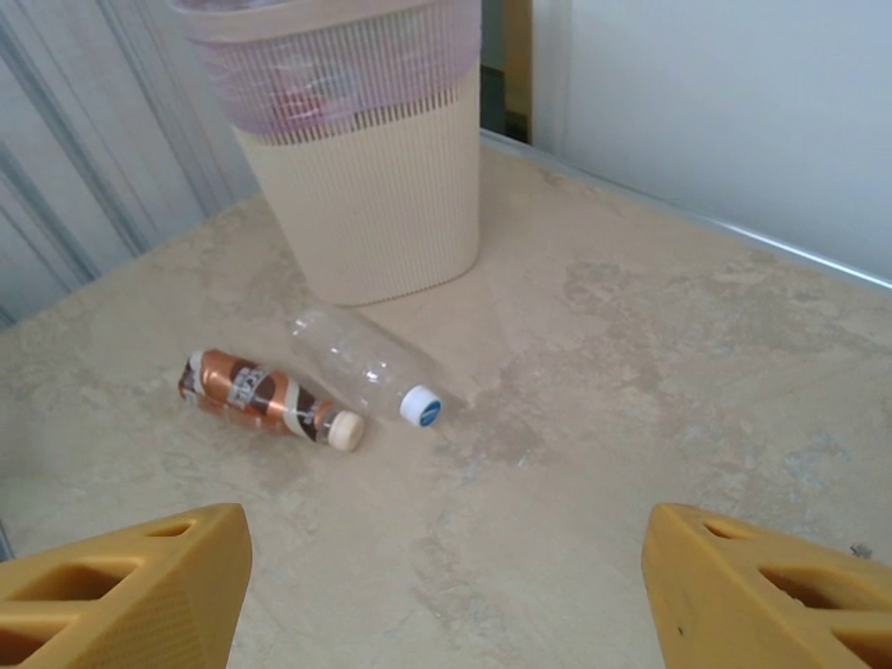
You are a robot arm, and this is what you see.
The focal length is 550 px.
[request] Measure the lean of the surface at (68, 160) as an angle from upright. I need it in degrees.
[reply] 1
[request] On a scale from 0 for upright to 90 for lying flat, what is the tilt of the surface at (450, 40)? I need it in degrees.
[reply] 5
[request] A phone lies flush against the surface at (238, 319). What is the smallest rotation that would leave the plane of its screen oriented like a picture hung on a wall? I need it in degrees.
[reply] 90
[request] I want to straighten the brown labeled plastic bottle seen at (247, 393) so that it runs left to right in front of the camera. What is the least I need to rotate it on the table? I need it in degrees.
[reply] 21
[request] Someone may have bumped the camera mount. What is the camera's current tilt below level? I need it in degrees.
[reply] 47
